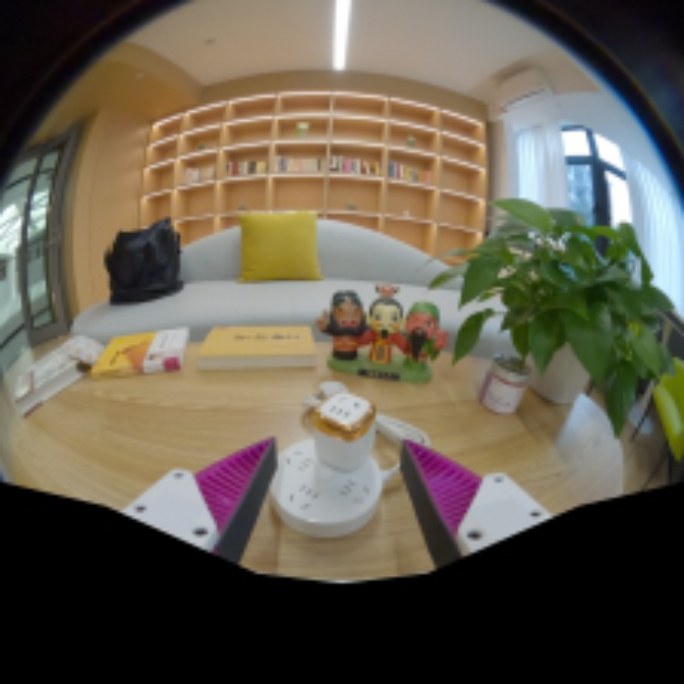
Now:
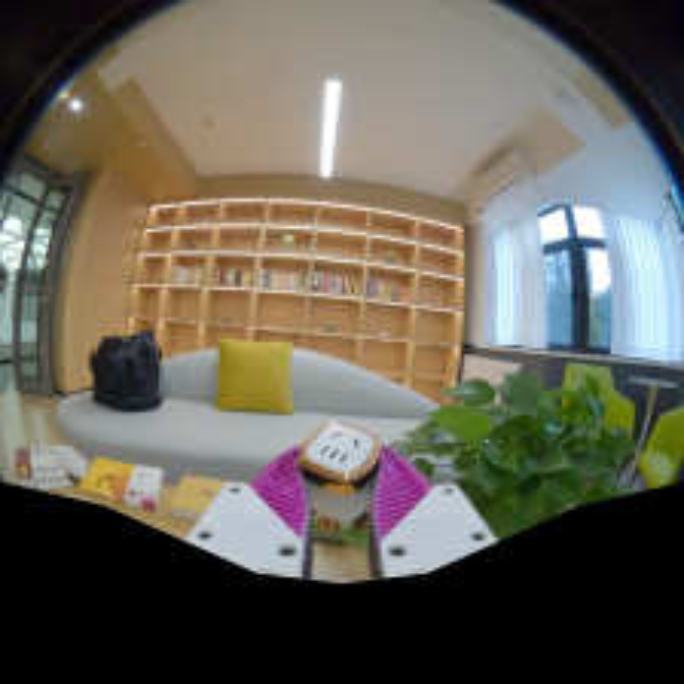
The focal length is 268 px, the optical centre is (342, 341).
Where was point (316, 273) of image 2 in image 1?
[333, 156]
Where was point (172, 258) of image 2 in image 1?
[181, 162]
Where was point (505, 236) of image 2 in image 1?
[527, 138]
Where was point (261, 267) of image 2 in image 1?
[275, 154]
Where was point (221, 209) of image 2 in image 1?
[228, 109]
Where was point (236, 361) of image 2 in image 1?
[260, 232]
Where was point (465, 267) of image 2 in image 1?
[487, 159]
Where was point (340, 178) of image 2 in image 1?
[355, 71]
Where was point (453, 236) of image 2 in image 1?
[474, 130]
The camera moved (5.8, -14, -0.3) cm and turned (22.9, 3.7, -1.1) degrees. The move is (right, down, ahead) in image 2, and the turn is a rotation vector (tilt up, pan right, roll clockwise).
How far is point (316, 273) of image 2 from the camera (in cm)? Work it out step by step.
Match in image 1: (333, 156)
Lens distortion: too large to triangulate
Estimated depth ≈ 281.6 cm
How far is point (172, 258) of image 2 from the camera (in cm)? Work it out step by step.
Match in image 1: (181, 162)
Lens distortion: too large to triangulate
Estimated depth ≈ 245.4 cm
